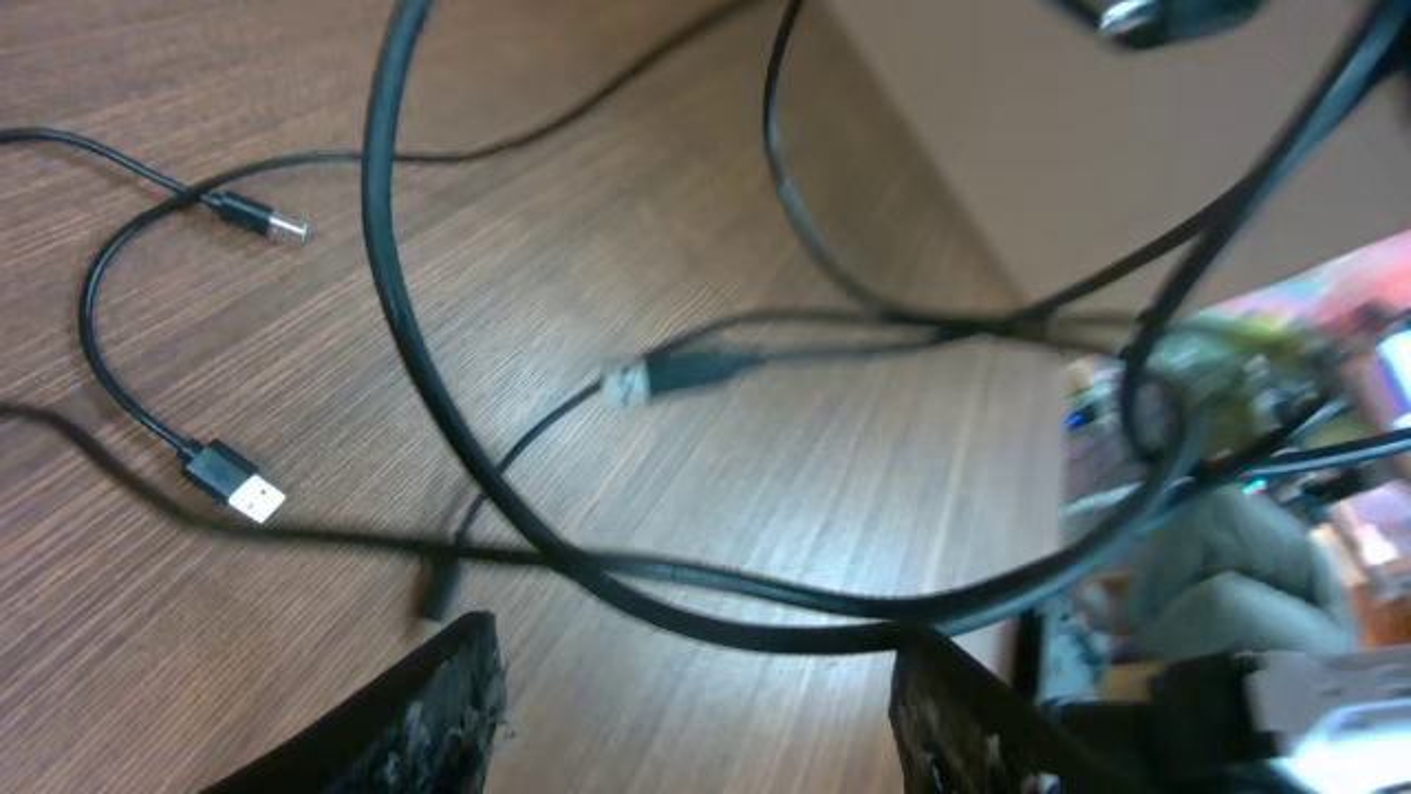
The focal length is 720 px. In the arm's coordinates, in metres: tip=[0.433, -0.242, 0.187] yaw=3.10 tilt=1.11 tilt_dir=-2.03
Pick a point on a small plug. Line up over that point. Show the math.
Small plug: at (243, 210)
Spot straight below the gripper: (312, 726)
Gap right in the image ≈ -0.071 m
Gap up in the image ≈ 0.174 m
Image right, in the arm's axes = (cos(yaw), sin(yaw)) = (cos(3.10), sin(3.10)) = (-0.999, 0.042)
Image up, in the arm's axes = (-sin(yaw), cos(yaw)) = (-0.042, -0.999)
Move = gap right · image right + gap up · image up = -0.071 · (-0.999, 0.042) + 0.174 · (-0.042, -0.999) = (0.064, -0.177) m
Target = tip + move = (0.433, -0.242) + (0.064, -0.177) = (0.497, -0.419) m
Distance to move = √(0.064² + (-0.177)²) = 0.188 m
Lined up before the move (within 0.02 m)? 0.188 ≥ 0.02, so no
